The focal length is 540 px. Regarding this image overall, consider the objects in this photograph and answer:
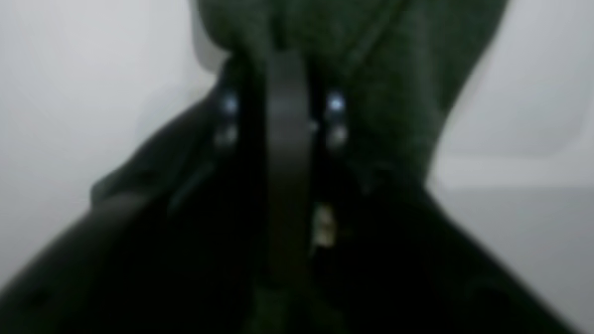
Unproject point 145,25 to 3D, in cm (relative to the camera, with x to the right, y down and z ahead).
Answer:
(-3.5, -3.3, 12.2)

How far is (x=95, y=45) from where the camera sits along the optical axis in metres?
0.12

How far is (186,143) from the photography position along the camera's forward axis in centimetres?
9.0

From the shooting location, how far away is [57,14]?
0.12 metres

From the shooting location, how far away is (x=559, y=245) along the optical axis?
13.6cm

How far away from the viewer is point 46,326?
58 mm

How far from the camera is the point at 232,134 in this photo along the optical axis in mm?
92

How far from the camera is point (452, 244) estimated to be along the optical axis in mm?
73

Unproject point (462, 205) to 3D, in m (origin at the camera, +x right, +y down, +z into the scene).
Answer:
(0.041, 0.009, 0.138)

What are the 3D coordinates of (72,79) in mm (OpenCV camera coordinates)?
(-53, -21, 123)

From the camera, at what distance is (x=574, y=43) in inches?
5.11

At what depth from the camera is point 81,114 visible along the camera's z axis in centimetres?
12.5
